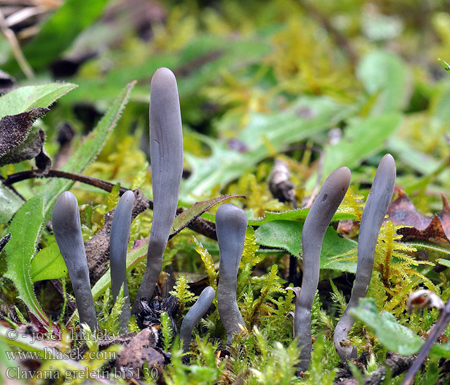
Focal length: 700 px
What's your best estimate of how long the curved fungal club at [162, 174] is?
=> 1.8 inches
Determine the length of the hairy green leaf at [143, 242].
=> 1.4 inches
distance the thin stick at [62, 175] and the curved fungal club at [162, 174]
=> 1.7 inches
